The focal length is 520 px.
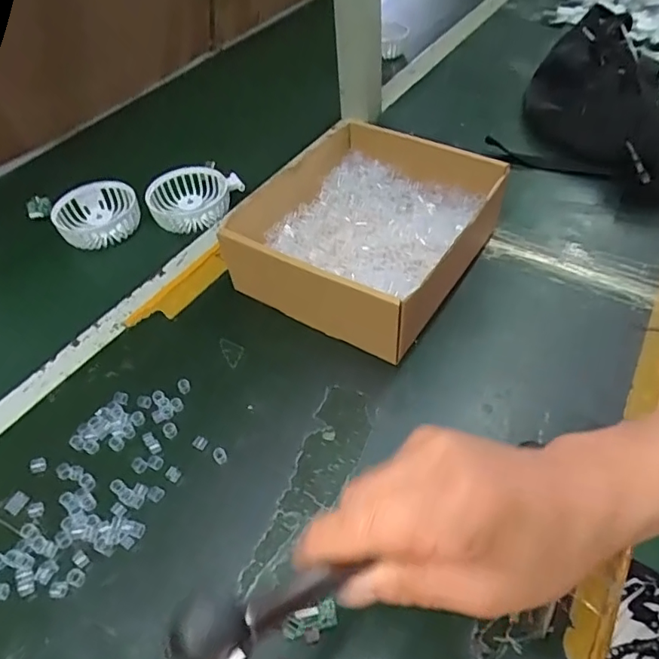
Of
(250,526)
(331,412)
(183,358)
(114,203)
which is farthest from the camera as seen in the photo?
(114,203)

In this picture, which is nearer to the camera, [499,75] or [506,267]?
[506,267]

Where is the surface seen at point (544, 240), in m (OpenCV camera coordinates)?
(0.205, -0.085, 0.497)

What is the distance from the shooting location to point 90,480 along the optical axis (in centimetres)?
35.3

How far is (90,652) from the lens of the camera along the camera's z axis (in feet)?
0.945

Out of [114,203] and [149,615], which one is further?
[114,203]

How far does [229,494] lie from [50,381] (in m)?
0.194

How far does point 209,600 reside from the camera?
0.997 feet

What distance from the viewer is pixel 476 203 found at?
0.482 meters

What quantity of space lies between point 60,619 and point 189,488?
99mm

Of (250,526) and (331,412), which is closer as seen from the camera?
(250,526)

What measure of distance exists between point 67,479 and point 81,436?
33 mm

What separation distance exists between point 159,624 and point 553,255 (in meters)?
0.426

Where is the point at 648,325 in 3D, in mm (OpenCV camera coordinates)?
(257, -3, 420)

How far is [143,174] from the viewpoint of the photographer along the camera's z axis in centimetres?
77.0

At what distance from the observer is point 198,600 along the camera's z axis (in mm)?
304

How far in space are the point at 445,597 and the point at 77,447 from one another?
27.8 cm

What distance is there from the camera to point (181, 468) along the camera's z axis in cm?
35.8

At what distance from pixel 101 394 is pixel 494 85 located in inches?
25.28

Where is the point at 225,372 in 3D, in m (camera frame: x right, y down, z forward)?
(-0.083, 0.034, 0.415)

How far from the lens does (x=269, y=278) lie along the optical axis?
1.392 ft

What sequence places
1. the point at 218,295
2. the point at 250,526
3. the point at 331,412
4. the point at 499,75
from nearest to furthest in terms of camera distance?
the point at 250,526 < the point at 331,412 < the point at 218,295 < the point at 499,75

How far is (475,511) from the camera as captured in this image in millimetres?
191
